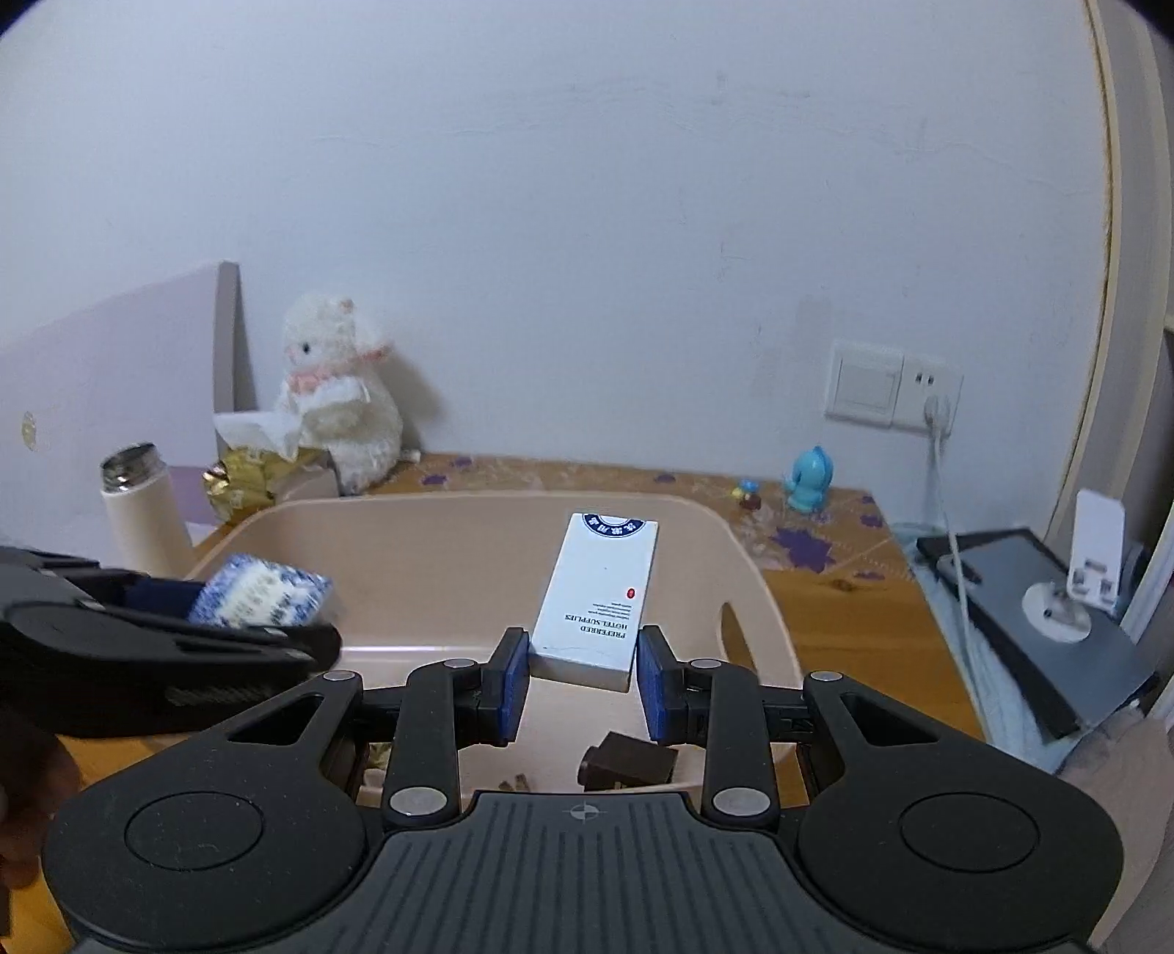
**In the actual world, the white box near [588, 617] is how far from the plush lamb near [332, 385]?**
Just about 20.5 in.

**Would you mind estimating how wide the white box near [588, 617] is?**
1.1 in wide.

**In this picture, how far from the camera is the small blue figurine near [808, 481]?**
21.6 in.

